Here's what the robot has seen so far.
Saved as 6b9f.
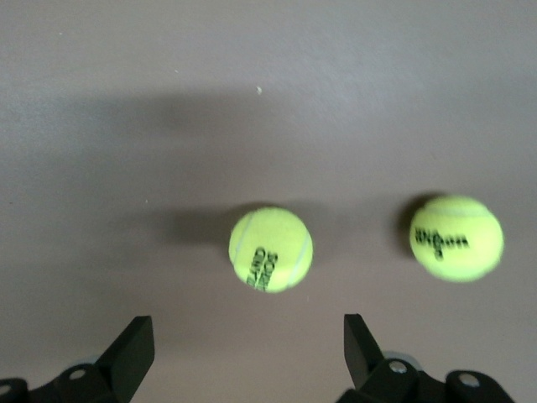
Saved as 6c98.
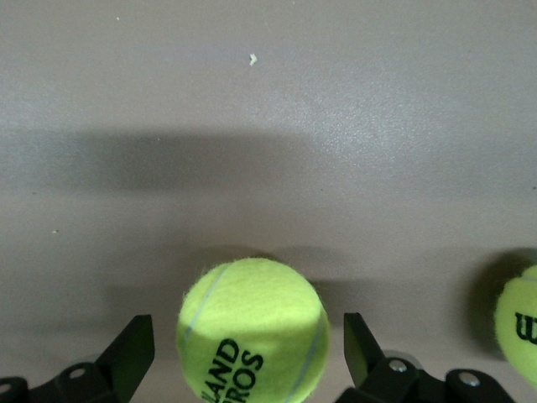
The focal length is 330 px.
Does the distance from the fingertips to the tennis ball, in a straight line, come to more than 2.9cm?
yes
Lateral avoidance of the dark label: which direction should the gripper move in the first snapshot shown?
left
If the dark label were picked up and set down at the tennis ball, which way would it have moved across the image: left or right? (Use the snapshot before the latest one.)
left
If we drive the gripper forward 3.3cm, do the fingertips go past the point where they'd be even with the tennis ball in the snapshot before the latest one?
no
